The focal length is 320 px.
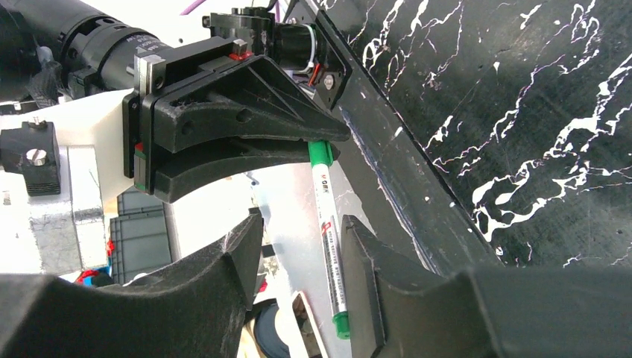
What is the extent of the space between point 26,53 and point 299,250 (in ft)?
1.698

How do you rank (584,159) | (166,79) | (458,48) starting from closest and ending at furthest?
(166,79) < (584,159) < (458,48)

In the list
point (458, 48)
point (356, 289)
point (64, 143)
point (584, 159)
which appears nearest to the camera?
point (356, 289)

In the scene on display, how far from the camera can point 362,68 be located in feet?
1.275

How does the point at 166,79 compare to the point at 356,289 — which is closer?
the point at 356,289

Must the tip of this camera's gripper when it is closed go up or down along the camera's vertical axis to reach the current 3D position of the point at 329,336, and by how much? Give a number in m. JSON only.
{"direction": "down", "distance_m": 0.244}

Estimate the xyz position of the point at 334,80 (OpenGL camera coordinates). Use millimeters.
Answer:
(24, 135, -428)

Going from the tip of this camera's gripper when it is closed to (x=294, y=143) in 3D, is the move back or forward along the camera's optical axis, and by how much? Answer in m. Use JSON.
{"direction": "forward", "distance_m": 0.065}

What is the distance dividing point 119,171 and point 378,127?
0.275 m

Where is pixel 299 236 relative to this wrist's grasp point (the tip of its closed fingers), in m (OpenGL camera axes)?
(-0.025, -0.084, -0.465)

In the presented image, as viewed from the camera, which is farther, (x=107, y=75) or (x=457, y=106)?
(x=457, y=106)

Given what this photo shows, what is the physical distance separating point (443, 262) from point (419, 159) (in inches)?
4.02

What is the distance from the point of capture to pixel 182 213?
2.322 meters

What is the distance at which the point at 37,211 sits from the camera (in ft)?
0.352

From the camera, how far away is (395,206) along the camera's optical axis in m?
0.355

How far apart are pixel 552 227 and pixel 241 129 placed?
0.213 meters

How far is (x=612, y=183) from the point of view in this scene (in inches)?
7.28

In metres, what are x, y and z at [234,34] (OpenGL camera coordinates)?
(-0.098, 0.175, -0.382)

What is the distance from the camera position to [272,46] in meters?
0.412

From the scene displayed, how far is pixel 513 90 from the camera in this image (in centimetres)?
22.8

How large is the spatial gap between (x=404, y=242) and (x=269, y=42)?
288 mm

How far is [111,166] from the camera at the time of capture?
0.515ft

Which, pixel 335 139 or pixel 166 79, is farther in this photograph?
pixel 335 139

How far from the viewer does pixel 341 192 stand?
1.481ft

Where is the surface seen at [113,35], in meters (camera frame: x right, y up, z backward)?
(-0.111, 0.081, -0.176)

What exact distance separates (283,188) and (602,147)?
1.720 feet

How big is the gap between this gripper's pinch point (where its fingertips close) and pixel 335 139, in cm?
7.9
